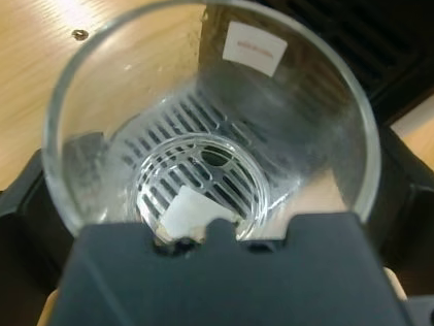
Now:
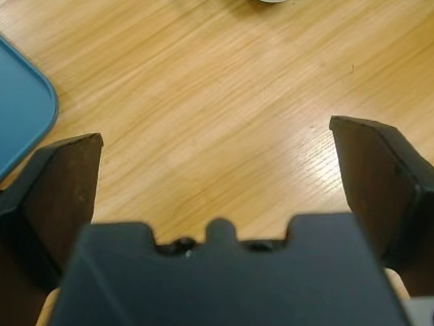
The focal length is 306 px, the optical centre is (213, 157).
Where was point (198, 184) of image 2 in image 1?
out of view
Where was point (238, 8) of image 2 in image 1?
hidden
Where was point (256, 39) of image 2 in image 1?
out of view
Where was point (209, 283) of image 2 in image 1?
on the gripper
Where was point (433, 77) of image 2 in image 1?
out of view
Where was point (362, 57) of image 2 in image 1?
out of view
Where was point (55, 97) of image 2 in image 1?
out of view
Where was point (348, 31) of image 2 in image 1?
hidden
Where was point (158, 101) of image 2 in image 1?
out of view
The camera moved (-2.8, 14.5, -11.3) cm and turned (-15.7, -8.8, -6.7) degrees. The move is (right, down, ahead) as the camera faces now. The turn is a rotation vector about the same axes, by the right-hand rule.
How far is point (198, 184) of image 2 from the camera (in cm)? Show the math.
Match in image 1: out of view, so can't triangulate
Depth ≈ 25.6 cm
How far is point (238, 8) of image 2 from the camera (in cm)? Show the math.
Match in image 1: hidden, so can't triangulate
Depth ≈ 27.5 cm
